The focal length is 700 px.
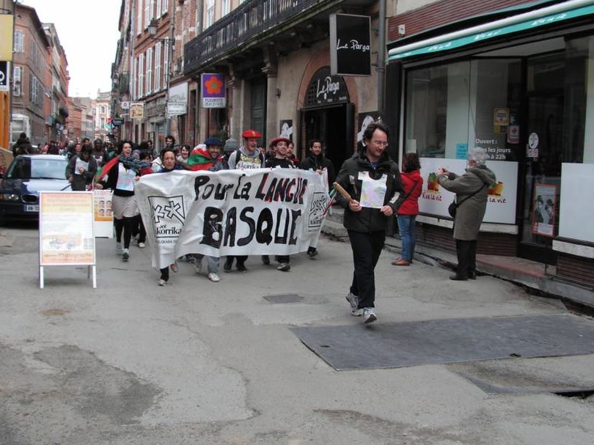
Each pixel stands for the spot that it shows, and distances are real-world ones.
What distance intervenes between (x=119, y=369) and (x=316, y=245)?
591cm

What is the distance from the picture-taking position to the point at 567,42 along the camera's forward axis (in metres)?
8.51

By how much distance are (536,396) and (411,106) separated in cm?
825

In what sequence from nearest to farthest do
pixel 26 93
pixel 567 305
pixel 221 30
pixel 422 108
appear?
pixel 567 305
pixel 422 108
pixel 221 30
pixel 26 93

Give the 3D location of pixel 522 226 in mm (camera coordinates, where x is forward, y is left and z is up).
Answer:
(10359, -3323, -64)

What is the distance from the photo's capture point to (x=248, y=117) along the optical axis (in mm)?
23869

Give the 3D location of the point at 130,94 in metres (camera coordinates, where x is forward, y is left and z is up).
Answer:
(50.98, 12.11, 9.32)

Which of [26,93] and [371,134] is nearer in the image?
[371,134]

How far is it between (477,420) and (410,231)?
6285mm

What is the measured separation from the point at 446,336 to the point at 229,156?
4918 mm

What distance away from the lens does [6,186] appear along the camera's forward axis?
14.6m

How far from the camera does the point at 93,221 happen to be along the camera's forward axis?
28.6 ft

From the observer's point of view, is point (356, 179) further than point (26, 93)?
No

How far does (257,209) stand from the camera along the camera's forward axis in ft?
32.7

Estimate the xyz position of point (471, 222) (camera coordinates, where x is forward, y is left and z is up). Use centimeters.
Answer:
(923, -229, 0)

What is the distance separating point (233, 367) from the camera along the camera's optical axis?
5.67 m

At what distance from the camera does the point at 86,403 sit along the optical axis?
474 cm

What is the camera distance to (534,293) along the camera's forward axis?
343 inches

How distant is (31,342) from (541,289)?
229 inches

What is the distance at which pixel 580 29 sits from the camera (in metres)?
8.19

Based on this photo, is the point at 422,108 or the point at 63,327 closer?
the point at 63,327

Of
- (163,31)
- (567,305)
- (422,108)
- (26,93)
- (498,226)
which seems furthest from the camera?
(26,93)

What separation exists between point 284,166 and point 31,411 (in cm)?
637
